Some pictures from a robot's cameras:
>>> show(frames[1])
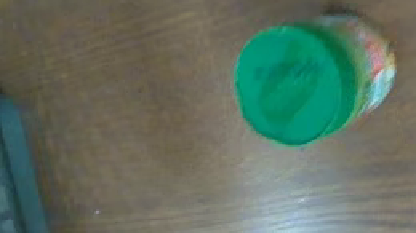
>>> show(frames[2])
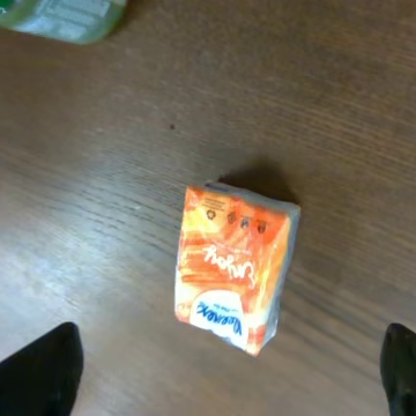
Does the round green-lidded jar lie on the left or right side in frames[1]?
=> right
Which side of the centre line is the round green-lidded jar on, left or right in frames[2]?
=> left
